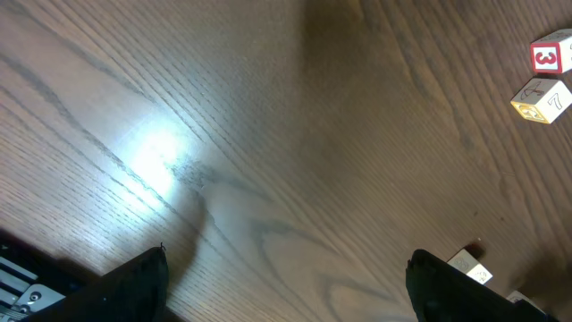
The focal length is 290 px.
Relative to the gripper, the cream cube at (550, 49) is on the right.
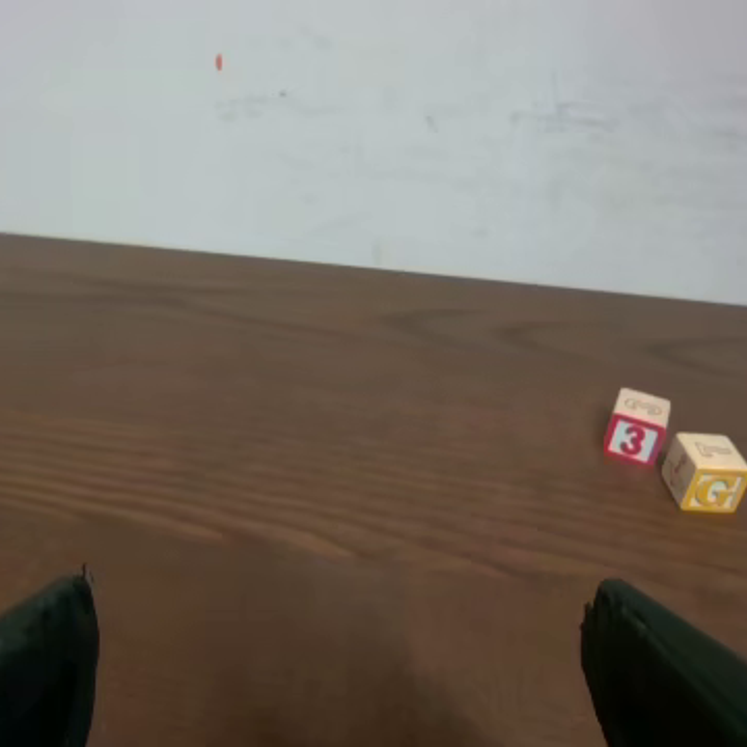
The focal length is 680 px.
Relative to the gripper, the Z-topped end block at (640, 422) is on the right.
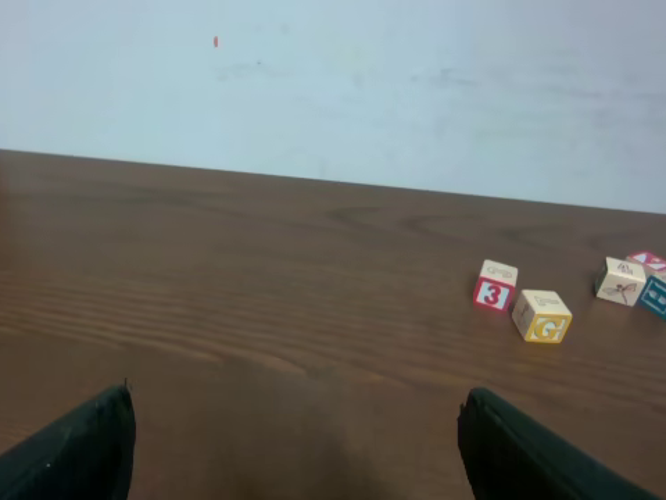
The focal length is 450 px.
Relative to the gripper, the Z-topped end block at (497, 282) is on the right.
